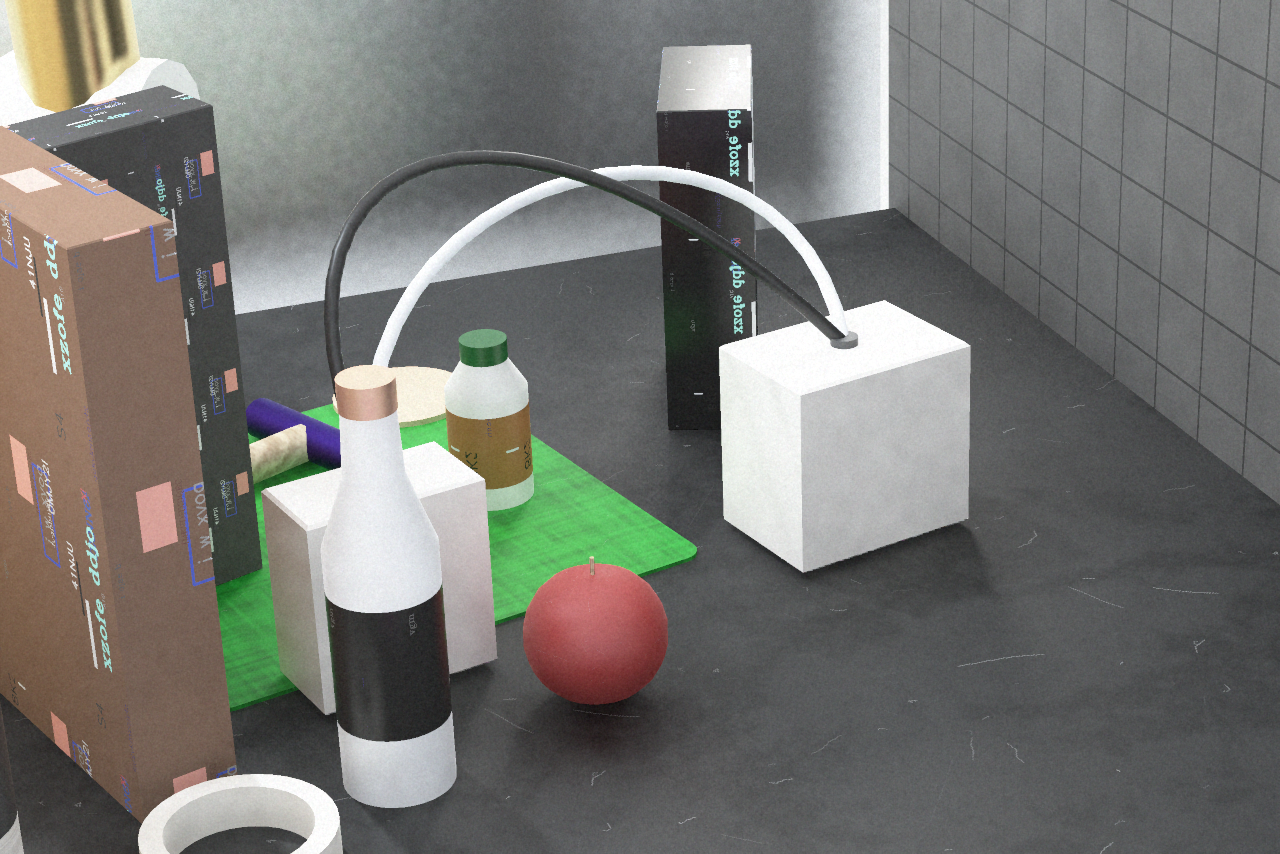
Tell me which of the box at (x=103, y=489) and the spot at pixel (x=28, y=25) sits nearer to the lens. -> The box at (x=103, y=489).
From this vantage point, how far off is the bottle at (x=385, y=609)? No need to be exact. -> ~138 centimetres.
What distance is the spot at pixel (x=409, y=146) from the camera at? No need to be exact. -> ~212 centimetres.
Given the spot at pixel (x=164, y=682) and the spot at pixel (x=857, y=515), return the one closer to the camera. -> The spot at pixel (x=164, y=682).
